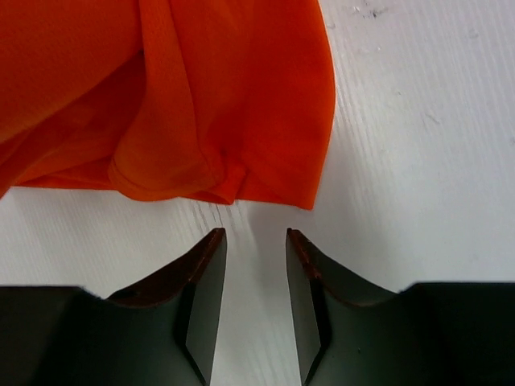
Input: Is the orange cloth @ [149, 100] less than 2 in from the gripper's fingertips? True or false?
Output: False
